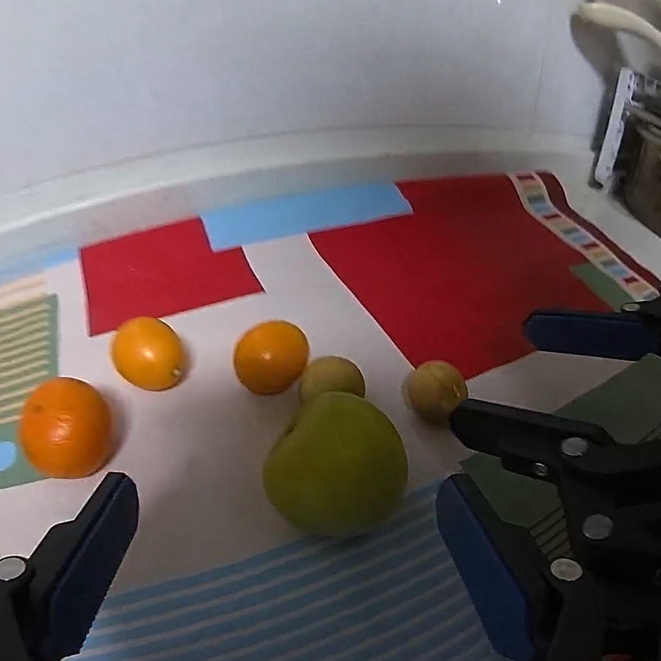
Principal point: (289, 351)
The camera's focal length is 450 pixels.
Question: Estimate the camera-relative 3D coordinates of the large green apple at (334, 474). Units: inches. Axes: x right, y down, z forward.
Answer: (0.6, 1.3, 5.1)

